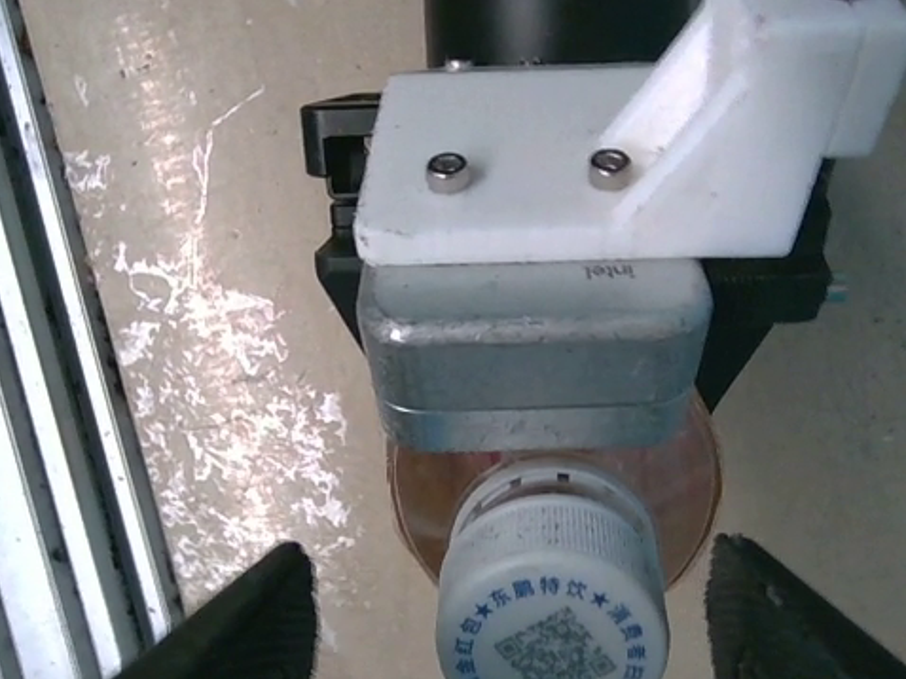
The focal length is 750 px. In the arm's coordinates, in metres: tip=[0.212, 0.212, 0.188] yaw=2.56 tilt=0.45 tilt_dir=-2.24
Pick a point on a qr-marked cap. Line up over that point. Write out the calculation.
Qr-marked cap: at (552, 624)
Going straight down, the gripper lands at: (512, 575)
Offset right in the image ≈ 0.004 m
Offset up in the image ≈ -0.004 m
Image right, in the arm's axes = (cos(yaw), sin(yaw)) = (cos(2.56), sin(2.56)) = (-0.836, 0.549)
Image up, in the arm's axes = (-sin(yaw), cos(yaw)) = (-0.549, -0.836)
Move = offset right × image right + offset up × image up = 0.004 × (-0.836, 0.549) + (-0.004) × (-0.549, -0.836) = (-0.001, 0.006) m
New position = tip + move = (0.212, 0.212) + (-0.001, 0.006) = (0.211, 0.218) m
Distance to move = √((-0.001)² + 0.006²) = 0.006 m
Lined up before moving (within 0.02 m)? 0.006 < 0.02, so yes
